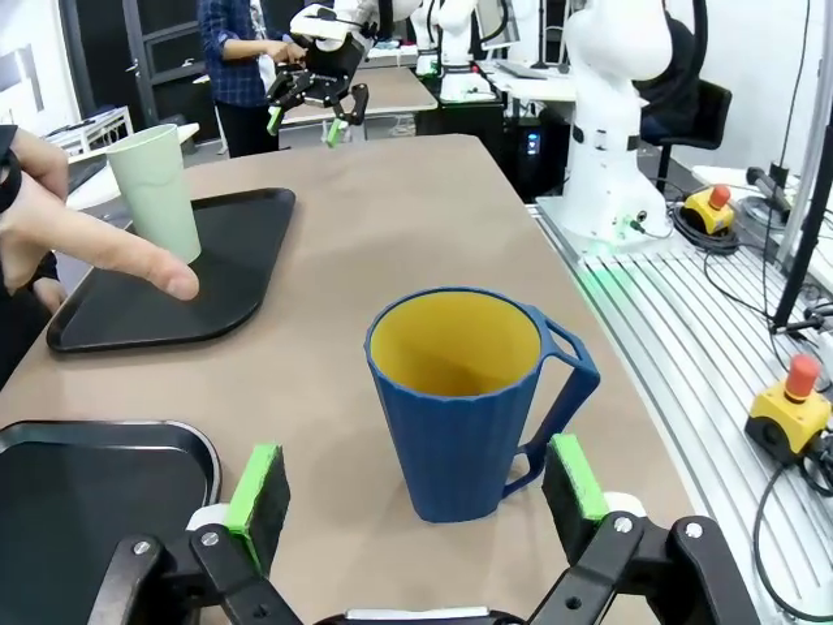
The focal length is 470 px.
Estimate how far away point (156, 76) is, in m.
3.776
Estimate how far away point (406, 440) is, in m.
0.204
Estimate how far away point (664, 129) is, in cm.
210.2
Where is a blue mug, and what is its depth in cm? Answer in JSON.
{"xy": [458, 354], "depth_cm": 24.1}
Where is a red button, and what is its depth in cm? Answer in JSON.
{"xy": [805, 370], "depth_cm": 36.4}
